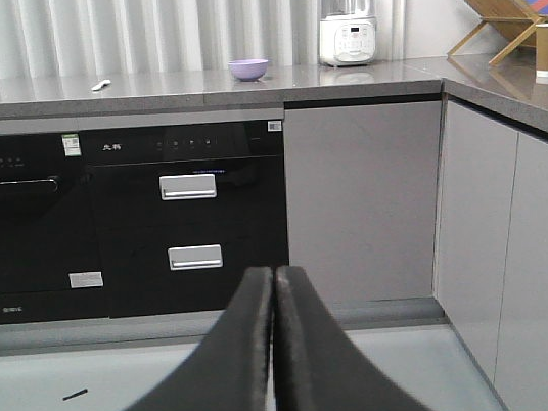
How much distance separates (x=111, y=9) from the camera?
1.940m

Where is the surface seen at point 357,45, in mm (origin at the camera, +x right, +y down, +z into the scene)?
(295, -568, 1773)

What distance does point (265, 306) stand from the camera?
97 mm

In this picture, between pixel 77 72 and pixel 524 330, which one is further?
pixel 77 72

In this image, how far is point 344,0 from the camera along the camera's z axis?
1.822 meters

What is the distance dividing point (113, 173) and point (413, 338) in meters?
1.064

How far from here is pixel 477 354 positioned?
1348 millimetres

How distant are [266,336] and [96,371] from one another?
5.507 feet

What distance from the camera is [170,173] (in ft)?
4.905

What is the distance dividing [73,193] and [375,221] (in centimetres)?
91.3

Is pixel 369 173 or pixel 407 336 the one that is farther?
pixel 407 336

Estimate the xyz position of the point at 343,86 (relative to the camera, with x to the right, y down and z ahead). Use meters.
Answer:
(0.194, -0.335, 1.410)

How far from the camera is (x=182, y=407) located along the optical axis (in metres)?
0.066

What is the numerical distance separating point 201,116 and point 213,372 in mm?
1402

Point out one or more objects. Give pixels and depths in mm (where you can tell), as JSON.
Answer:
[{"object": "black built-in units", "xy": [185, 214], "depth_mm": 1547}, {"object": "spoon", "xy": [100, 84]}, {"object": "grey countertop", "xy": [378, 75]}, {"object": "white appliance", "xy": [347, 14], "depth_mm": 1811}, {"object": "wooden rack", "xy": [496, 4], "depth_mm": 1620}, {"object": "bowl", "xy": [247, 70], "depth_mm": 1547}]

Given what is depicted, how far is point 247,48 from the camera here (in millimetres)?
1993

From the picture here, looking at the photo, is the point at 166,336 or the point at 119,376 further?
the point at 166,336

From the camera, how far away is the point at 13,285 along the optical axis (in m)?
1.604
